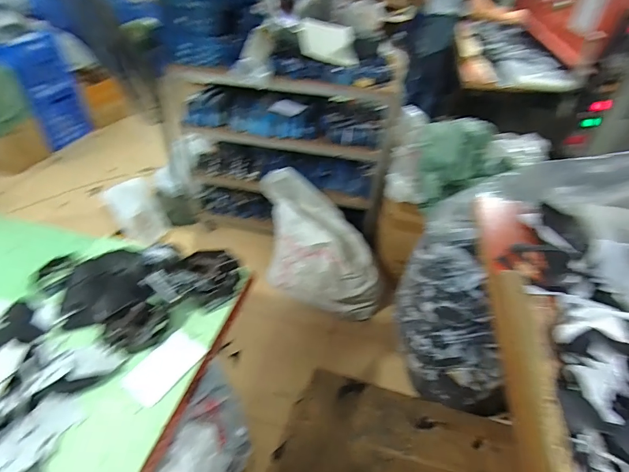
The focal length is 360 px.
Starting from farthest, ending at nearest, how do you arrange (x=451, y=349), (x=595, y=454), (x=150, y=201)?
1. (x=150, y=201)
2. (x=451, y=349)
3. (x=595, y=454)

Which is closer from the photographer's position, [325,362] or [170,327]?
[170,327]

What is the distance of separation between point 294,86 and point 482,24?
1.523 meters

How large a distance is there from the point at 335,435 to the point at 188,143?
64.20 inches

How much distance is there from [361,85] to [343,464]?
143.7 cm

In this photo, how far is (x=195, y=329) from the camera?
0.906 meters

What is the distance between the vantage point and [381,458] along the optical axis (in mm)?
1268

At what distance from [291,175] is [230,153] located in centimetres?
70.9

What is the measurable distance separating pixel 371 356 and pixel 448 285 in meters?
0.757

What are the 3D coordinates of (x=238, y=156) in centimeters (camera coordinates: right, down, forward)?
(-46.2, -47.9, 216.2)

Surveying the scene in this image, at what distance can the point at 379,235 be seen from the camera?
1.903 meters

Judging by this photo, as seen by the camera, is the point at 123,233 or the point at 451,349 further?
the point at 123,233

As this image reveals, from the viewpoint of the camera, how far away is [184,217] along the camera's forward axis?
227.2cm

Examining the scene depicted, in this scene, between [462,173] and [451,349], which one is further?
[462,173]

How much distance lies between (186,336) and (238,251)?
1.473 m

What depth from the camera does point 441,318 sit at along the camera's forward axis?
1232 mm

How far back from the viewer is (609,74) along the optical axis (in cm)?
120.9

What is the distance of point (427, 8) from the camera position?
2.343 m

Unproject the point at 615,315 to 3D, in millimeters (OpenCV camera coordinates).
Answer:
(498, 131, 593)

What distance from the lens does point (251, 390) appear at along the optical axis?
5.465ft

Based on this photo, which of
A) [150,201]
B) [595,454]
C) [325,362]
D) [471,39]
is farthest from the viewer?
[150,201]

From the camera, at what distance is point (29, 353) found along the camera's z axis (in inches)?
31.13

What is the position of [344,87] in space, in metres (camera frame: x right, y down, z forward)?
(0.132, -0.645, 1.554)
